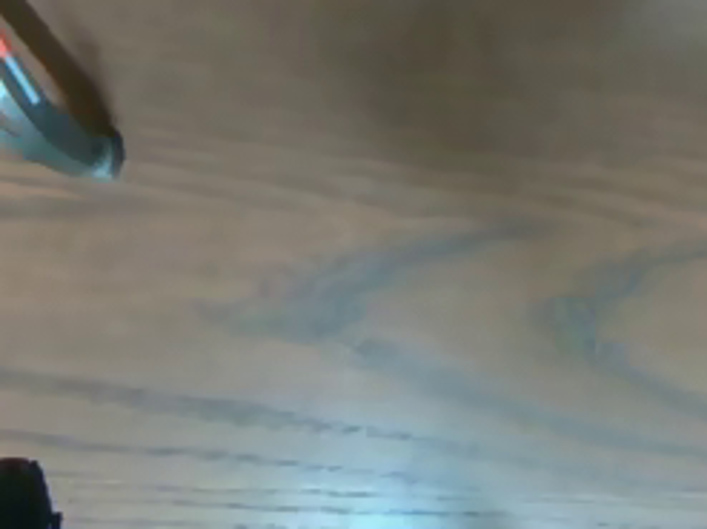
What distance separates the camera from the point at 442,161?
0.342 metres

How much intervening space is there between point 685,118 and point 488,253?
0.090 metres

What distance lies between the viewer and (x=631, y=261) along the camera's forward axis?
1.093 ft

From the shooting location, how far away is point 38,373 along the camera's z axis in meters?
0.358

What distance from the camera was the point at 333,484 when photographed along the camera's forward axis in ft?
1.135

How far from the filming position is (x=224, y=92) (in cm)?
35.2

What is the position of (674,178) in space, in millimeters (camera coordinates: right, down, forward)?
(119, -31, 332)

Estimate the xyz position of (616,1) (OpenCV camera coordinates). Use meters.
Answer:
(0.099, -0.099, 0.335)

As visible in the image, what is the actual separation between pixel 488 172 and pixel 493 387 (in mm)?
78

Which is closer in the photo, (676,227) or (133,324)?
(676,227)

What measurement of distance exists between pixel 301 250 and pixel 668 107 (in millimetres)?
145

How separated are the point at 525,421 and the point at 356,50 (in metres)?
0.149

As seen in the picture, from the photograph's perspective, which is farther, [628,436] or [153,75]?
[153,75]

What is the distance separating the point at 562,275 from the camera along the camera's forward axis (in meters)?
0.336

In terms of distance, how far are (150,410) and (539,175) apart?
16.0 cm

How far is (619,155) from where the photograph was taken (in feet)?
1.096

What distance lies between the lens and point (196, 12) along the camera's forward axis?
35.4cm

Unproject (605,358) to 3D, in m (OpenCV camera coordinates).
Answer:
(0.092, 0.035, 0.334)

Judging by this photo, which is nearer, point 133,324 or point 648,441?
point 648,441

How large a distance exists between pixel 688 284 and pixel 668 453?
0.203 ft

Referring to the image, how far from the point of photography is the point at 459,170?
34.1cm
